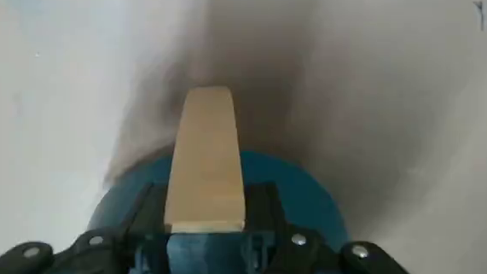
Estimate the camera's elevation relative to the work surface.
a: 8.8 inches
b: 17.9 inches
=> a
